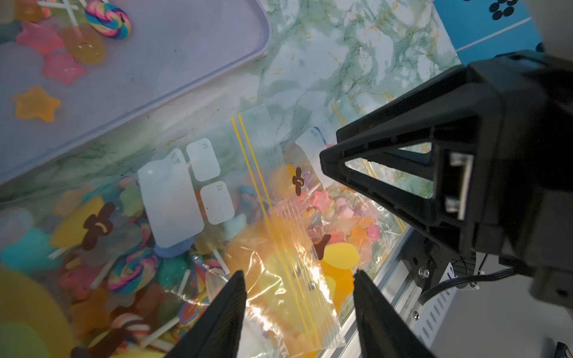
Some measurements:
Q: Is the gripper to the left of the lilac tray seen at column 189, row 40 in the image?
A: Nope.
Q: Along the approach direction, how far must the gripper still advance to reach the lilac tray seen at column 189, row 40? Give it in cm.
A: 15.3 cm.
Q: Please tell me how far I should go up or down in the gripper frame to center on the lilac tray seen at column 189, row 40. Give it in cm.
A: 10.3 cm up.
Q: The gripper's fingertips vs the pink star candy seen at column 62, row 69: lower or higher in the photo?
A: Lower.
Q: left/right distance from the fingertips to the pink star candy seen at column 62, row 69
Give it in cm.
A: 16.9 cm left.
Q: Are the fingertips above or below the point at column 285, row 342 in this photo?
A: Above.
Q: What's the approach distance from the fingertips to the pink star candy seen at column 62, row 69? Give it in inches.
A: 3.8 in.
